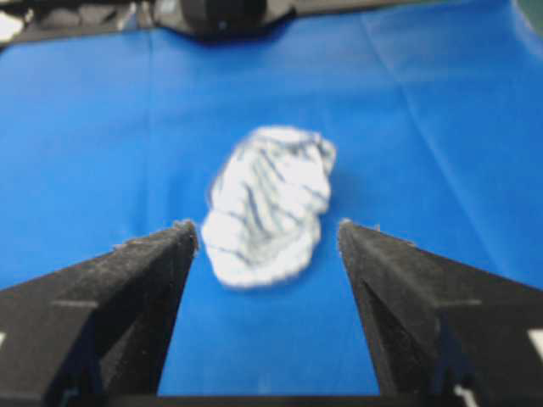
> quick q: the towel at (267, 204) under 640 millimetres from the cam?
yes
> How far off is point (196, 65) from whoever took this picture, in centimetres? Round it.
68 centimetres
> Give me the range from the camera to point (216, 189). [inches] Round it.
18 inches
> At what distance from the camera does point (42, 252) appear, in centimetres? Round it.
45 centimetres
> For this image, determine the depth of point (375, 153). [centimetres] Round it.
53 centimetres
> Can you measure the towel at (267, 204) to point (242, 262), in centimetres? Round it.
5 centimetres
